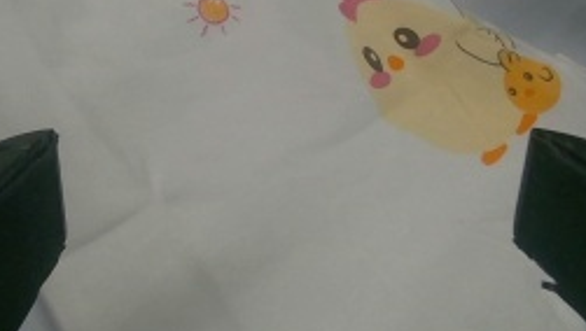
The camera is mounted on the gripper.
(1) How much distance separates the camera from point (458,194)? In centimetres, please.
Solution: Around 21.0 centimetres.
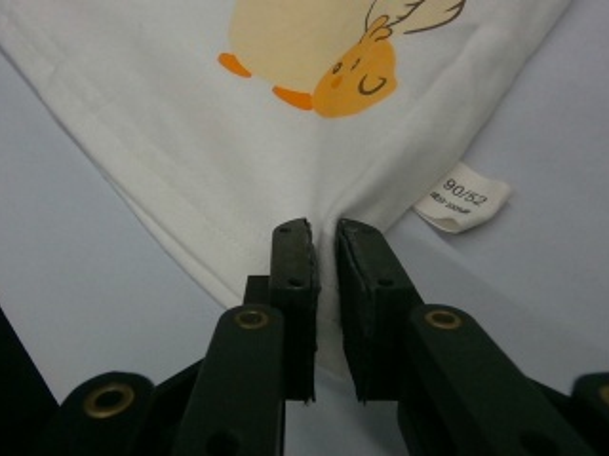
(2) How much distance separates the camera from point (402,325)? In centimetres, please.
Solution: Around 7.4 centimetres.
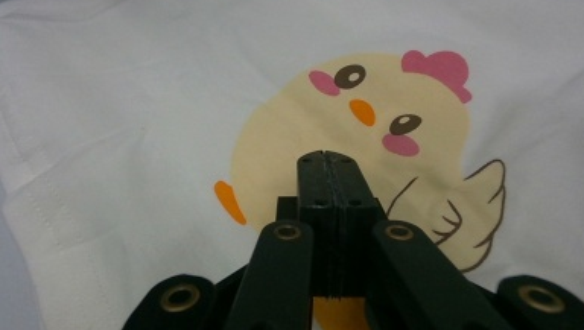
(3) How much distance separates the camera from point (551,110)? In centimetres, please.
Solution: Around 11.8 centimetres.
